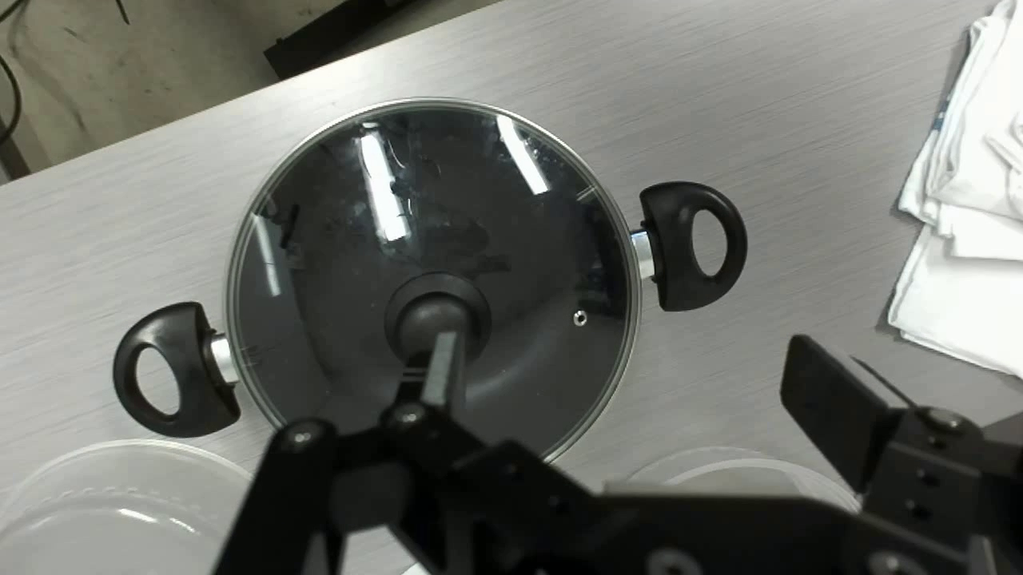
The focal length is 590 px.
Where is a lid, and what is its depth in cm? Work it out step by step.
Position in the image: (431, 196)
Endpoints: (236, 248), (635, 292)
Apparent size = √((635 − 236)² + (292 − 248)²) = 401 px
Physical size ≈ 24.5 cm
Depth = focal length × physical size / apparent size = 590 × 24.5 / 401 = 36.0 cm
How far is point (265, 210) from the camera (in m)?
0.35
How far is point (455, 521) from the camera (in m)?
0.10
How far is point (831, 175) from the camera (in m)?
0.47
